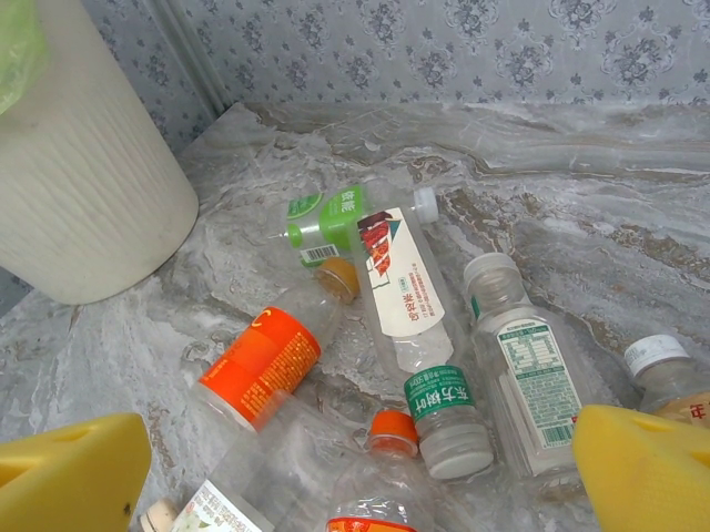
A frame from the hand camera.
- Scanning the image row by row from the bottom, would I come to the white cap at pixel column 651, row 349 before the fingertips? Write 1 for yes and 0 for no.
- 0.
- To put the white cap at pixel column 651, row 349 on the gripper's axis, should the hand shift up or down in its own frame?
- In gripper coordinates, the vertical direction toward the white cap at pixel column 651, row 349 is down.
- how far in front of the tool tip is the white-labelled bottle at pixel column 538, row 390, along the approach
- Roughly 11.4 cm ahead of the tips.
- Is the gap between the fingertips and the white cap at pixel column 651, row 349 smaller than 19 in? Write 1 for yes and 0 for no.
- 1
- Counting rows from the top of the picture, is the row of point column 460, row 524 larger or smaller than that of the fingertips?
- The row number is larger for point column 460, row 524.
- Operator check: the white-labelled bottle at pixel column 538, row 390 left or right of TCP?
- Confirmed: right.
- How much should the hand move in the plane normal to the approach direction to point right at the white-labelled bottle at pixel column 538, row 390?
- You'd move 9.9 cm to the right and 9.0 cm down.
